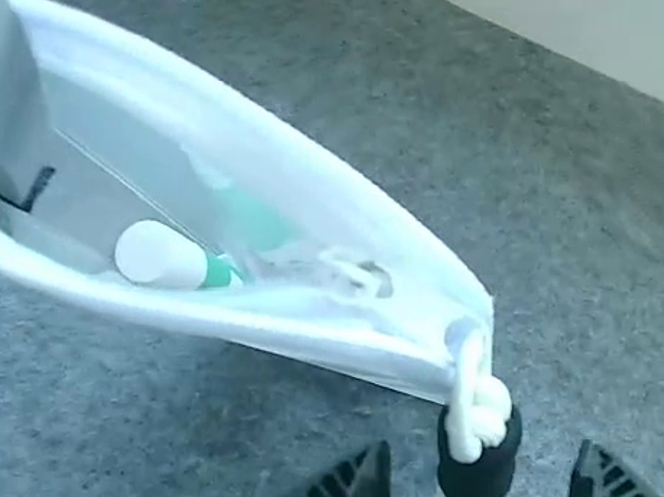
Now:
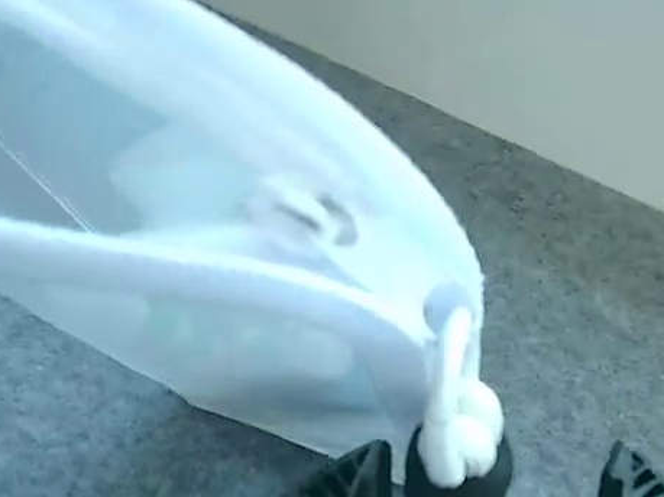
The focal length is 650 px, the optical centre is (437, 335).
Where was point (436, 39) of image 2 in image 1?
out of view
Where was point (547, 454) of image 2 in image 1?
[564, 371]
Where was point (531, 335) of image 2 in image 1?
[553, 256]
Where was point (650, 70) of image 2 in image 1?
out of view
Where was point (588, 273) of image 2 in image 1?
[611, 188]
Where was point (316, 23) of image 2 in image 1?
out of view
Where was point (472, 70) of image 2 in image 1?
out of view
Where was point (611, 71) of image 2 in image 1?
out of view
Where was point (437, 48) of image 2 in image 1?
out of view
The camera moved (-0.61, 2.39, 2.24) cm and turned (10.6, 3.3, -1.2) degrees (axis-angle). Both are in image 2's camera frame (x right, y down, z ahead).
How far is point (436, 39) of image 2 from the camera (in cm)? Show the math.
In image 1: out of view, so can't triangulate
Estimated depth ≈ 46.1 cm
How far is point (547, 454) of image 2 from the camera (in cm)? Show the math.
In image 1: (564, 371)
Lens distortion: small
With the camera's turn undone = (564, 371) rotated by (-10.6, -3.3, 1.2) degrees = (526, 496)
Shift in y = 496 - 454 = 42 px
Pixels from centre = 496 - 335 = 161 px
Depth = (focal length · move down - pixels from centre · move ahead) / shift = (650 · 2.39 - 161 · 2.24) / 42 = (1553.5 - 360.64) / 42 = 1192.86 / 42 = 28.4 cm
